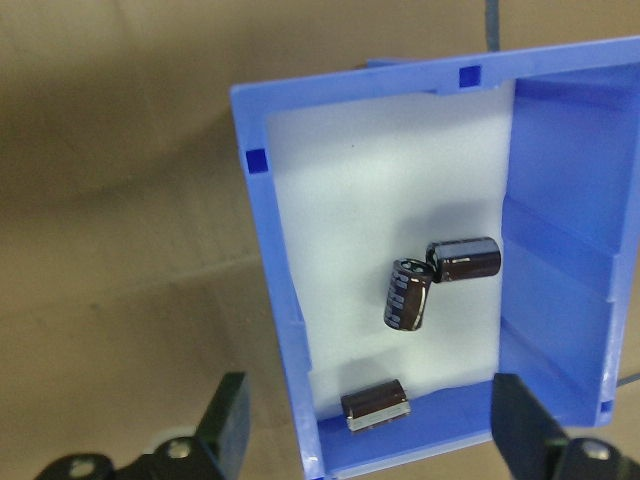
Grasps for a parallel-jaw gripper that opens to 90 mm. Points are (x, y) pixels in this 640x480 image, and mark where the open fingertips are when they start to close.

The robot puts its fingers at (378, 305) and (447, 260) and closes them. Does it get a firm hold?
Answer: No

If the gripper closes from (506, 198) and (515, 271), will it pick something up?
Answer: No

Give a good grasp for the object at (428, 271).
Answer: [[420, 234], [436, 286]]

